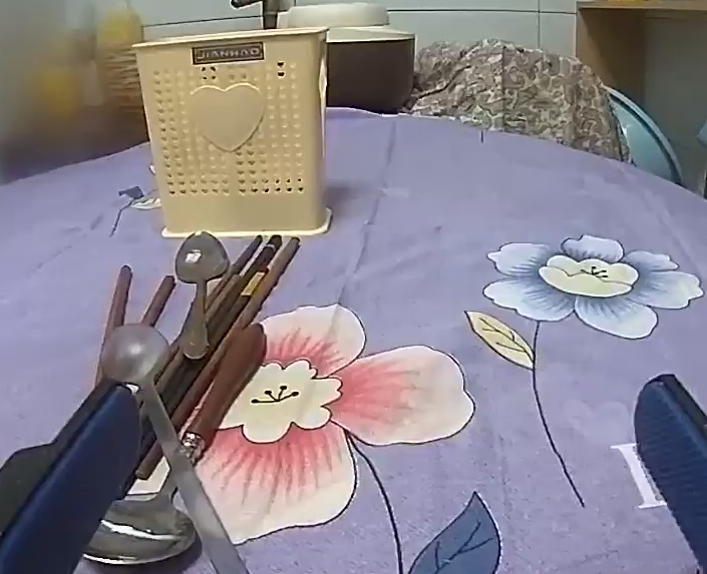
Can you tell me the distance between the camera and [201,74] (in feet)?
1.36

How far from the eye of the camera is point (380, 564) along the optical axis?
18.8 cm

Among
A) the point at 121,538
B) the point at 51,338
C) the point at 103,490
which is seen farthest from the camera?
the point at 51,338

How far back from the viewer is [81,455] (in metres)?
0.09

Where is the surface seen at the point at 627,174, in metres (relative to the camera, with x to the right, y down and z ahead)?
(0.275, -0.108, 0.568)

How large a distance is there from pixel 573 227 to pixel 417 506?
307 millimetres

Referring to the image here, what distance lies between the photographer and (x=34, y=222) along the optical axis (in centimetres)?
51.7

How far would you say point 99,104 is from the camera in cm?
127.9

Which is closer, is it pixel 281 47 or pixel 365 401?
pixel 365 401

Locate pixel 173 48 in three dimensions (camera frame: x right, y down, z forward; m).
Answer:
(-0.132, -0.168, 0.407)

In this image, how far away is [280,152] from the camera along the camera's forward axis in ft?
1.45

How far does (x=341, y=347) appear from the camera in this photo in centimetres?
31.9

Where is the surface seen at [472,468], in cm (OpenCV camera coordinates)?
(4.5, 7.1, 23.0)

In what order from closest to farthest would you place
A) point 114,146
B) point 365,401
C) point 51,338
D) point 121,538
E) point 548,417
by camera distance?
point 121,538
point 548,417
point 365,401
point 51,338
point 114,146

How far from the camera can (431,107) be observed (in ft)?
3.33

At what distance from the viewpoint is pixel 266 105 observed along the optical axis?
0.42m

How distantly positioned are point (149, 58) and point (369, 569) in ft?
1.23

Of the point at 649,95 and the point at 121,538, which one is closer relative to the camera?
the point at 121,538

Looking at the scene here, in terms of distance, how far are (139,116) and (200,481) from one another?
97.0 centimetres

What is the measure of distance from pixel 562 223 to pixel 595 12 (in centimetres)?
115.3

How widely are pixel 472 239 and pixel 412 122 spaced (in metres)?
0.39

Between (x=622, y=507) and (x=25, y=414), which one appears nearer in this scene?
(x=622, y=507)

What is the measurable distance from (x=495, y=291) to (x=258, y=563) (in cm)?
23.0
